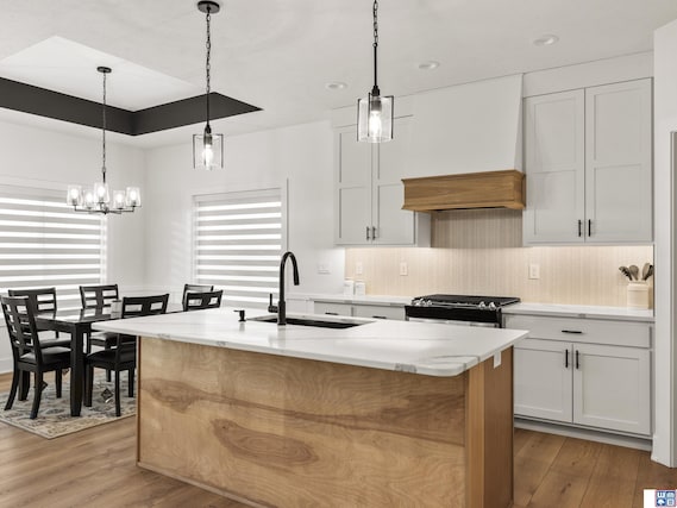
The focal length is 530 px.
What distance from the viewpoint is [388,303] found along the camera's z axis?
4469mm

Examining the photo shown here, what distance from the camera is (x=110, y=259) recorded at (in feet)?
21.6

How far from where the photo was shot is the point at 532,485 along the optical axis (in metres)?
2.98

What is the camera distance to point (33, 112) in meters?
5.27

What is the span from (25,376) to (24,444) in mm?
1154

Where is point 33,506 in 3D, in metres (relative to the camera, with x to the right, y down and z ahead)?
(-1.57, 1.30, 2.71)

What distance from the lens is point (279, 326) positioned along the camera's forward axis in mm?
2815

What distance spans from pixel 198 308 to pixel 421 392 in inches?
118

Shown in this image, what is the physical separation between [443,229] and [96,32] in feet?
10.2

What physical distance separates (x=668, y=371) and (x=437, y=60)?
2.58 m

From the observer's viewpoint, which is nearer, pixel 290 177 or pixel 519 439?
pixel 519 439

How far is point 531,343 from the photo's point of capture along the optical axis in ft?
12.6

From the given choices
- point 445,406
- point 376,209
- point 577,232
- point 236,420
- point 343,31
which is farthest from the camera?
point 376,209

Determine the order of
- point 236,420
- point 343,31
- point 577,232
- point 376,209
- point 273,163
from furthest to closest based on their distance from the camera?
point 273,163
point 376,209
point 577,232
point 343,31
point 236,420

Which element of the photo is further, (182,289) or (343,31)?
(182,289)

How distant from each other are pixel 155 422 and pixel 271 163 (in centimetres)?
340

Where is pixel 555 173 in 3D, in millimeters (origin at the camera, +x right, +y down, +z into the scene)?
(1641, -613, 4021)

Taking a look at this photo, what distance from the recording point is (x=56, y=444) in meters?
3.56

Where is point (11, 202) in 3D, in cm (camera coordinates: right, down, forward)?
(-354, -55, 567)

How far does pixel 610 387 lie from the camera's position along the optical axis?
3580 millimetres

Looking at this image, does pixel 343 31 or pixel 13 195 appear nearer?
pixel 343 31

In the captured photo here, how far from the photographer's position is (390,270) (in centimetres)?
511

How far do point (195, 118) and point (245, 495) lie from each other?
4069mm
